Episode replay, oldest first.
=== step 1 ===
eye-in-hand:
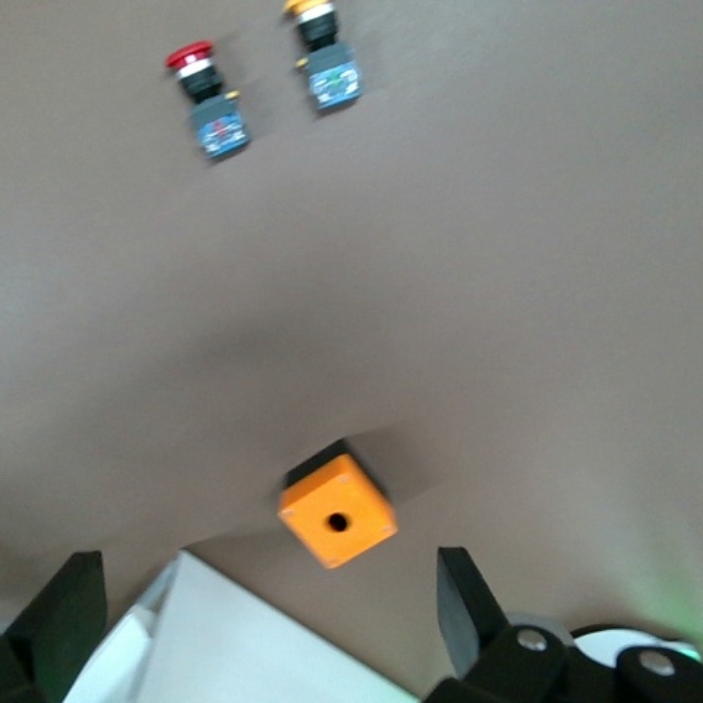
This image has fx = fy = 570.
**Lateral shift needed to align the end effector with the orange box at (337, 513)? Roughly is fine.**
Close to 0.04 m to the right.

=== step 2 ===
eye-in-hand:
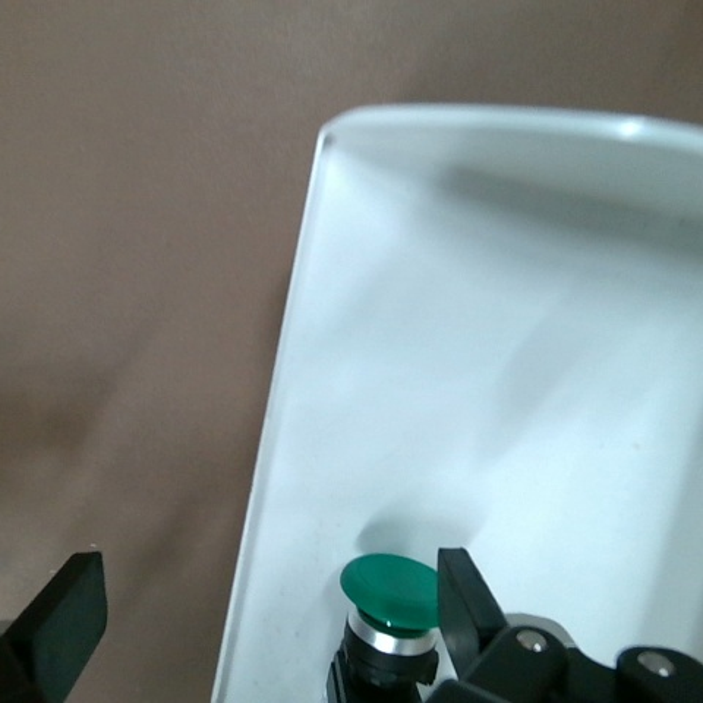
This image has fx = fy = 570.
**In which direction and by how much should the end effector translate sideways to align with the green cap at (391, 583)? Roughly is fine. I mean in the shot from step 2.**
Probably 0.04 m to the right.

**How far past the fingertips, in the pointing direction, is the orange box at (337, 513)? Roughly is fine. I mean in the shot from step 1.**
Around 0.34 m forward.

